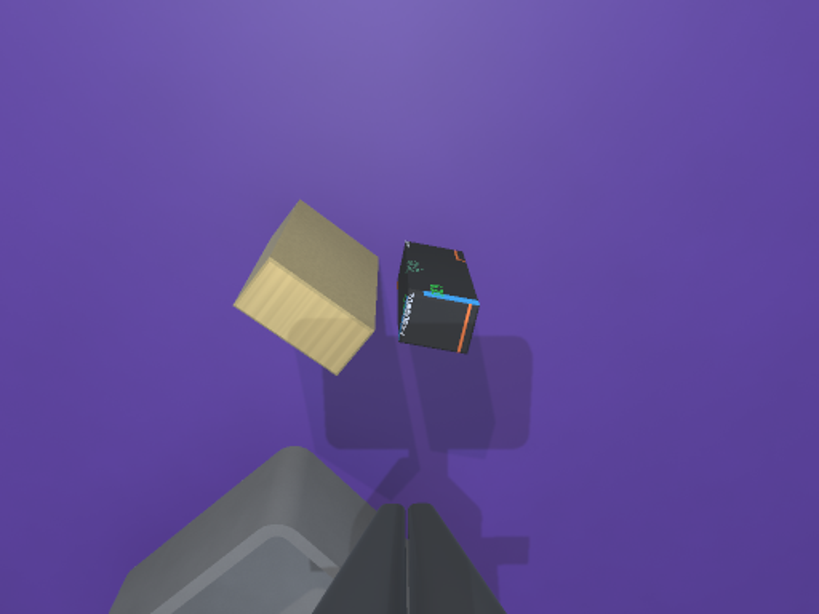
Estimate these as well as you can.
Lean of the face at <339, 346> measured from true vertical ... 90 degrees
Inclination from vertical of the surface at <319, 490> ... 0 degrees
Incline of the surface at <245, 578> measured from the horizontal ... 0 degrees
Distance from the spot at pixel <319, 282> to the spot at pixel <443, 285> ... 4.4 centimetres
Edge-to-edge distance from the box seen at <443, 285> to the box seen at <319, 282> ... 0.9 centimetres
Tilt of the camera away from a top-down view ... 22 degrees
